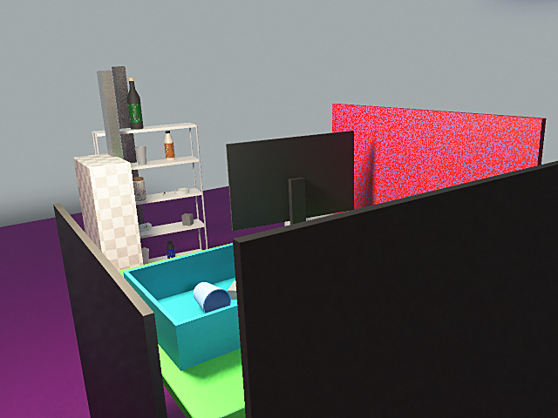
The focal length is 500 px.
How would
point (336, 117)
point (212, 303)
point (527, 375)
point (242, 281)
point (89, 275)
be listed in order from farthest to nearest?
point (336, 117), point (212, 303), point (89, 275), point (527, 375), point (242, 281)

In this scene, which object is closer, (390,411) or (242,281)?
(242,281)

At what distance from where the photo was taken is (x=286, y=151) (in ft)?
5.93

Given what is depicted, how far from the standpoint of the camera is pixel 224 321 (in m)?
1.23

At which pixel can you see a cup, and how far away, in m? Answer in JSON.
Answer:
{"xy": [213, 300], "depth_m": 1.488}

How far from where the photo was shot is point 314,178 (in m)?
1.88

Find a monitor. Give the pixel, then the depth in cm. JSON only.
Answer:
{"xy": [290, 178], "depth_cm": 183.5}

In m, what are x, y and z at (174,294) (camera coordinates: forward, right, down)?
(1.576, -0.326, 0.269)

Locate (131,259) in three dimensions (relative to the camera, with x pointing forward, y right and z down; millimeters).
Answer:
(2625, -771, 266)

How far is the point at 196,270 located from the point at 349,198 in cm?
69.1

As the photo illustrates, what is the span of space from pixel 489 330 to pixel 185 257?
90.7 cm

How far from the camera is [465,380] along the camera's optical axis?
1022 mm

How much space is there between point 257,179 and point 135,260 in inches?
45.23

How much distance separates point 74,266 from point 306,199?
2.754 feet

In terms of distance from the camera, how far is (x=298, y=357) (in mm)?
761

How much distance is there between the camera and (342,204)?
1.96m

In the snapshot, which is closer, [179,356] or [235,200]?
[179,356]

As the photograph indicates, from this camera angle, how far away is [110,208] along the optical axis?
8.230 feet

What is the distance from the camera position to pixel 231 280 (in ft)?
5.46
